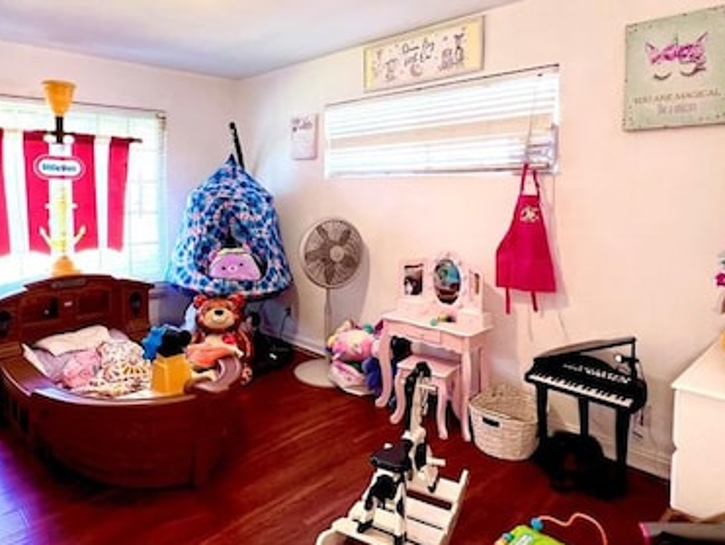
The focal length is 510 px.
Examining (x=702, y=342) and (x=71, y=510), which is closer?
(x=71, y=510)

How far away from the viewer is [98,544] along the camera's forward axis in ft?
6.35

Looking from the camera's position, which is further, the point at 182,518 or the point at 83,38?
the point at 83,38

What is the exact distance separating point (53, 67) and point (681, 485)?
4191mm

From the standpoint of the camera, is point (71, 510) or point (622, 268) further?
point (622, 268)

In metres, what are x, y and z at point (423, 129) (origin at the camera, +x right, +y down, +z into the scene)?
(0.36, -0.93, 3.31)

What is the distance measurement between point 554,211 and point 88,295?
2.97 meters

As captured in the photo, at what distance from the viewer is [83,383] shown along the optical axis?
2.61m

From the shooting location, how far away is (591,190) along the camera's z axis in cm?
276

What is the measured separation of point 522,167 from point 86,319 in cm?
294

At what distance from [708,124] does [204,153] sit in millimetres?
3520

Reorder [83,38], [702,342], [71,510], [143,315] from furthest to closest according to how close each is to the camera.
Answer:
[143,315] > [83,38] > [702,342] > [71,510]

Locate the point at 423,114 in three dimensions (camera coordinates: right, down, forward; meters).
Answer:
(0.36, -1.03, 3.30)

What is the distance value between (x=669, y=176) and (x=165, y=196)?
3.47 meters

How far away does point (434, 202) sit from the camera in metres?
3.33

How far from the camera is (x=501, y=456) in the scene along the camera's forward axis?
2.82 m

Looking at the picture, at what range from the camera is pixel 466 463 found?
2756mm

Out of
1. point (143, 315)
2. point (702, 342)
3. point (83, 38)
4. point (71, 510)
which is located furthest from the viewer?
point (143, 315)

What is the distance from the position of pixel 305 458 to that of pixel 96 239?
7.82 ft

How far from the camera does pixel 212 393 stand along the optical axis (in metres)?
2.29

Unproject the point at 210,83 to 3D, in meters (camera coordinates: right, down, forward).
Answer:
(-1.38, -1.71, 4.29)

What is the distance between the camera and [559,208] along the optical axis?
113 inches

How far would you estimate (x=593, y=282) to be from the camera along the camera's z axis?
111 inches
